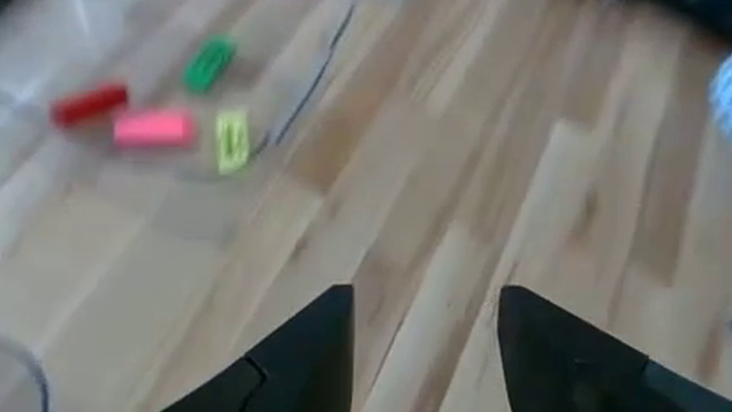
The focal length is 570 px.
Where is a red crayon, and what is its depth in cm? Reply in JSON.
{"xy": [87, 105], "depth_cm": 38.2}
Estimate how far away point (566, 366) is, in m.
0.077
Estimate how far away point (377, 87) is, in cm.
46.4
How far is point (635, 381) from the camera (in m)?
0.069
